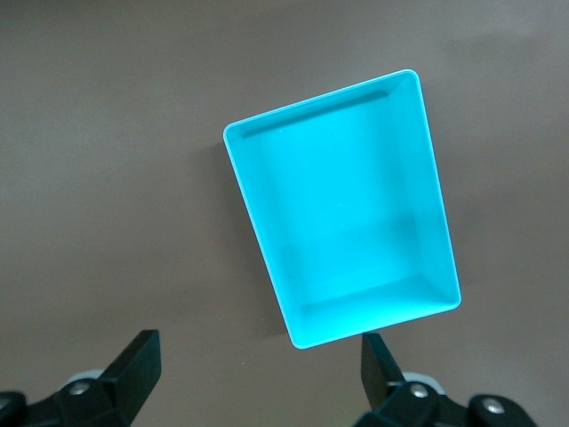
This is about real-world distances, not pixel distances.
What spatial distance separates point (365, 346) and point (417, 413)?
4.6 cm

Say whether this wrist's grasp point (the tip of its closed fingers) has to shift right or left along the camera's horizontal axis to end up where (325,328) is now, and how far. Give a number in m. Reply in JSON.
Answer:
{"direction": "right", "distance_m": 0.068}

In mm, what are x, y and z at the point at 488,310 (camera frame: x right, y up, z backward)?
(341, -162, -577)

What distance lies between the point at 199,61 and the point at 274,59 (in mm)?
108

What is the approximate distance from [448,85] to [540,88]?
0.135 meters

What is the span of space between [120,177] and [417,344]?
1.845ft

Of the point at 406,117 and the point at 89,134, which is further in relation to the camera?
the point at 89,134

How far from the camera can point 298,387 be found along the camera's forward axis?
24.01 inches

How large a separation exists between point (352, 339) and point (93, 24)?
62.7 centimetres

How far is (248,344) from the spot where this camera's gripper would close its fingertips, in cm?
46.1

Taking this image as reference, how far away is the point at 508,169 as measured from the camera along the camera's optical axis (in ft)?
1.724

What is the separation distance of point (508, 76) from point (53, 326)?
2.712 feet

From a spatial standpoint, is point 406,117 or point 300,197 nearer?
point 406,117

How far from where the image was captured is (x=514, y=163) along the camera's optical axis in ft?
1.717

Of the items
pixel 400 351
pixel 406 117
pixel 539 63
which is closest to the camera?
pixel 406 117

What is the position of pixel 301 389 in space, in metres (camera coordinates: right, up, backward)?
(0.027, -0.311, -0.611)

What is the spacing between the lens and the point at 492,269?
56.1cm

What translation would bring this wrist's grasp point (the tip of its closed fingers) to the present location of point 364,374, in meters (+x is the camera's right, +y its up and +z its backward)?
(0.043, -0.007, 0.021)

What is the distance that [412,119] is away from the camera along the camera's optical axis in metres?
0.439

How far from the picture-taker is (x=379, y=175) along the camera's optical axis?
20.67 inches

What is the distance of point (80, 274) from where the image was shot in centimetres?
56.3

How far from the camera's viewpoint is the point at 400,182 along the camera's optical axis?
526 millimetres

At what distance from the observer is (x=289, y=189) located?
53.0 cm

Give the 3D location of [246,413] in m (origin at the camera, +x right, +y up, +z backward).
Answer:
(-0.073, -0.361, -0.622)

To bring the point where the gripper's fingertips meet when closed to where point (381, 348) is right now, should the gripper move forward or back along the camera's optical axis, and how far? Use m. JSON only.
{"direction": "back", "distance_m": 0.032}

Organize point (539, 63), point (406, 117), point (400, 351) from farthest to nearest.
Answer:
point (400, 351)
point (539, 63)
point (406, 117)

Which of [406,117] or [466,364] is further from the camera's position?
[466,364]
